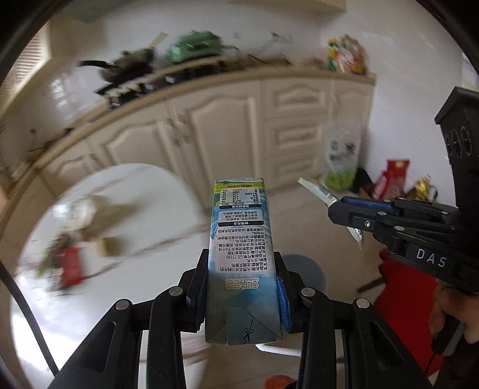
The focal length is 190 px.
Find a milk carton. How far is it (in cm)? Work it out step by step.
Pixel: (242, 257)
Edges: (207, 261), (274, 261)
Size in pixels = 274 - 207 = 67 px
True size: about 3.6 cm
Distance from the camera = focal length * true size / size in pixels = 190 * 3.6 / 67 = 10.2 cm
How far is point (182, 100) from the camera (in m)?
0.65
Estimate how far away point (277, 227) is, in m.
1.08
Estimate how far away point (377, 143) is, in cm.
101.0
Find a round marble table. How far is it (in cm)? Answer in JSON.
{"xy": [126, 191], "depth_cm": 34.0}
